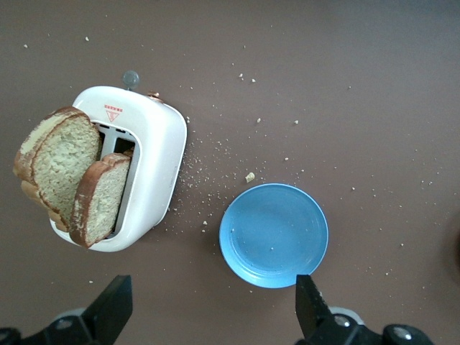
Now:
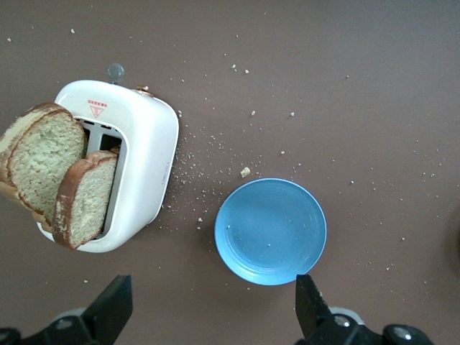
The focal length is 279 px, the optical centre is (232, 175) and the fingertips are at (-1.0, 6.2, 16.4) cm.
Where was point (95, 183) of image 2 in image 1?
[110, 184]
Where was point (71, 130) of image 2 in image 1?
[88, 133]
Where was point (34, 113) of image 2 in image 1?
[56, 116]
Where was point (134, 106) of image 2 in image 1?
[148, 112]
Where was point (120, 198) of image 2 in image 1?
[132, 199]
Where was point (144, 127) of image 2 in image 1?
[156, 132]
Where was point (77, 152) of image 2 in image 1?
[92, 154]
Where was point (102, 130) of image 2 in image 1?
[116, 134]
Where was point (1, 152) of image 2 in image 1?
[26, 153]
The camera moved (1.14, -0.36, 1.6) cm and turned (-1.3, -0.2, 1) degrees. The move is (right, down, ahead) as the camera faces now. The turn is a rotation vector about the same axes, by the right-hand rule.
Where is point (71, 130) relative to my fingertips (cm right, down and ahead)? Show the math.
In image 1: (88, 133)
Lens distortion: small
Without the rotation = (88, 133) rotated by (1.3, 0.2, -1) degrees = (88, 129)
Parallax in x = 88 - 71 = 17 px
Pixels from centre = 88 - 232 = -144 px
Depth = (focal length * move right - pixels from centre * move ahead) / parallax = (279 * 1.14 - (-144) * 1.6) / 17 = (318.06 - (-230.4)) / 17 = 548.46 / 17 = 32.3 cm
Right of the camera: about -18.9 cm
Down from the camera: about -5.3 cm
Offset = (right, down, depth) - fingertips = (-18.9, -5.3, 32.3) - (-1.0, 6.2, 16.4) = (-17.9, -11.5, 15.9) cm
Between the fingers? no
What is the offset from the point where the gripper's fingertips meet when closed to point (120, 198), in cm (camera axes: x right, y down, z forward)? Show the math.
In image 1: (132, 199)
Lens distortion: small
Without the rotation = (132, 199) rotated by (1.3, 0.2, -1) degrees = (134, 194)
Parallax in x = 134 - 120 = 14 px
Pixels from centre = 134 - 232 = -98 px
Depth = (focal length * move right - pixels from centre * move ahead) / parallax = (279 * 1.14 - (-98) * 1.6) / 14 = (318.06 - (-156.8)) / 14 = 474.86 / 14 = 33.9 cm
Right of the camera = (x - centre x) * depth / focal length = (120 - 232) * 33.9 / 279 = -13.6 cm
Down from the camera = (y - centre y) * depth / focal length = (198 - 175) * 33.9 / 279 = 2.8 cm
Offset = (right, down, depth) - fingertips = (-13.6, 2.8, 33.9) - (-1.0, 6.2, 16.4) = (-12.6, -3.4, 17.5) cm
Between the fingers? no
